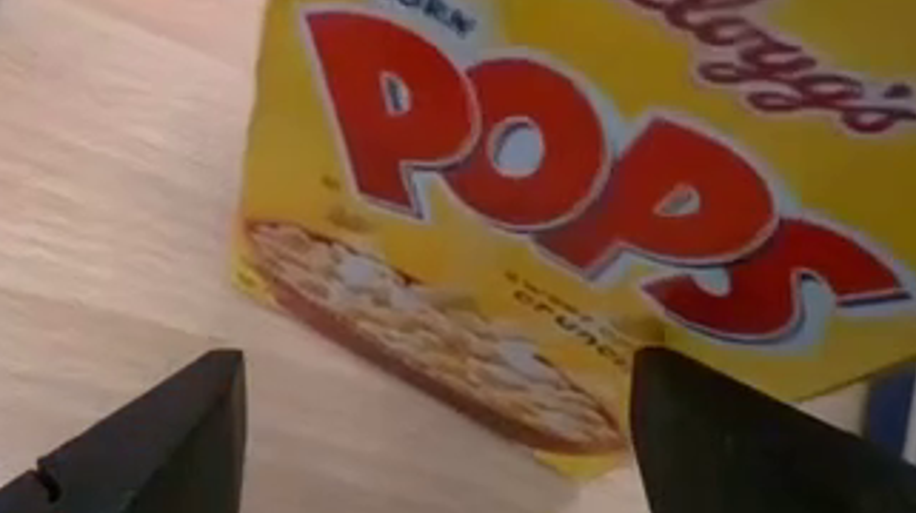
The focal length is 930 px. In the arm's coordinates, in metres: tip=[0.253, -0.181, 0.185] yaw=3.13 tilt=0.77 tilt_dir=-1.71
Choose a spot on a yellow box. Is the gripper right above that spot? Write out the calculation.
Yellow box: at (632, 141)
Going straight down, the gripper lands at: (388, 453)
Offset right in the picture ≈ 0.007 m
Offset up in the picture ≈ 0.011 m
Picture right, in the arm's axes = (cos(yaw), sin(yaw)) = (cos(3.13), sin(3.13)) = (-1.000, 0.012)
Picture up, in the arm's axes = (-sin(yaw), cos(yaw)) = (-0.012, -1.000)
Move = offset right · picture right + offset up · picture up = 0.007 · (-1.000, 0.012) + 0.011 · (-0.012, -1.000) = (-0.007, -0.011) m
Goal = tip + move = (0.253, -0.181) + (-0.007, -0.011) = (0.246, -0.192) m
Length of the move = √((-0.007)² + (-0.011)²) = 0.013 m
Lined up (within 0.02 m)? 0.013 < 0.02, so yes
